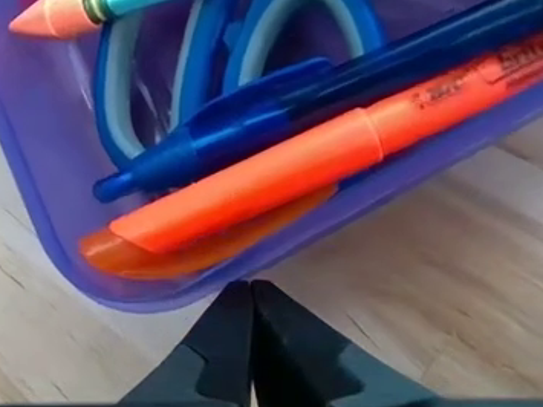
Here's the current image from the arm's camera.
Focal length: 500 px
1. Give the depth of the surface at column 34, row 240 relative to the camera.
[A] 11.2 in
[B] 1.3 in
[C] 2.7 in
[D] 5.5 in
D
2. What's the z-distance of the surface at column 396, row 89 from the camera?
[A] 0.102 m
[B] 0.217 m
A
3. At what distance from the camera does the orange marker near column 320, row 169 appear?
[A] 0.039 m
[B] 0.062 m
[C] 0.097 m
C
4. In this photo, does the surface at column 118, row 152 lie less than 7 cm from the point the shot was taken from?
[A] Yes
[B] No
B
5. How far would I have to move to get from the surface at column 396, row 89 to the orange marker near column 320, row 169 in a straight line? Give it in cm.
2.3 cm.
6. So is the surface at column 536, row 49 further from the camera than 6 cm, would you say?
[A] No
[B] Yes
B
